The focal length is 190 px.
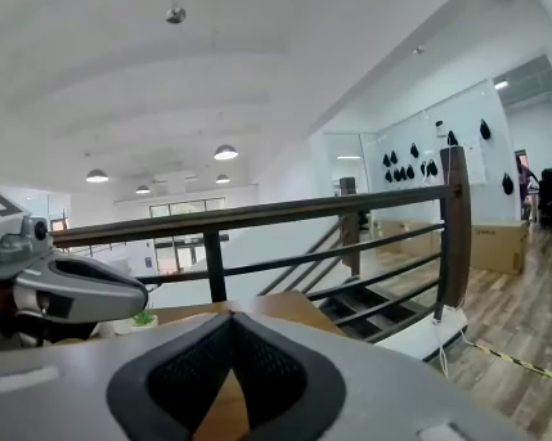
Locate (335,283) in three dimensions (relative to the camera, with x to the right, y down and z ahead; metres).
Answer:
(0.767, 0.793, 2.442)

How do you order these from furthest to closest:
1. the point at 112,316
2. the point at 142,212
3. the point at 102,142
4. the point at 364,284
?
the point at 142,212
the point at 102,142
the point at 364,284
the point at 112,316

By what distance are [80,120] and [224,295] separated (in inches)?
186.99

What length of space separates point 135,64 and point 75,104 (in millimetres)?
1541

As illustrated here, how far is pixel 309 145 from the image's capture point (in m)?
3.369

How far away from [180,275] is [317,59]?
115.37 inches

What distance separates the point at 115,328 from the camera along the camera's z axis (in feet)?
1.117

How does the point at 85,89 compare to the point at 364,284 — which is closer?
the point at 364,284

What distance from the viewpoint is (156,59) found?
83.18 inches

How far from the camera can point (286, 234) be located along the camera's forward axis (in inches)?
90.53

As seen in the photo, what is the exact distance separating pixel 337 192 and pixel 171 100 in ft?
12.352

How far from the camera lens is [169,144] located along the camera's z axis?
4544mm

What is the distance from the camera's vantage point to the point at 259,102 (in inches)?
153.71

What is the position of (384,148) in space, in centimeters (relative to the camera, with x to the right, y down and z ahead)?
(225.9, -144.2, 376.6)

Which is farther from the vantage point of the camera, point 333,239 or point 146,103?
point 146,103

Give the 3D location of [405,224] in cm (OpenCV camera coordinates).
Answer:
(221.7, 6.8, 314.1)

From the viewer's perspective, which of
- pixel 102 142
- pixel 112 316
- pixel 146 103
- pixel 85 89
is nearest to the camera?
pixel 112 316

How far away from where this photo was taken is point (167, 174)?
5.384 metres

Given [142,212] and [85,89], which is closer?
[85,89]

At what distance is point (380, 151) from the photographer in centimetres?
388.5

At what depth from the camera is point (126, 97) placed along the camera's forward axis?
254.9 centimetres

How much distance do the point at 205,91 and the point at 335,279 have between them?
3.929 m

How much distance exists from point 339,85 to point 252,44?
1.657 m
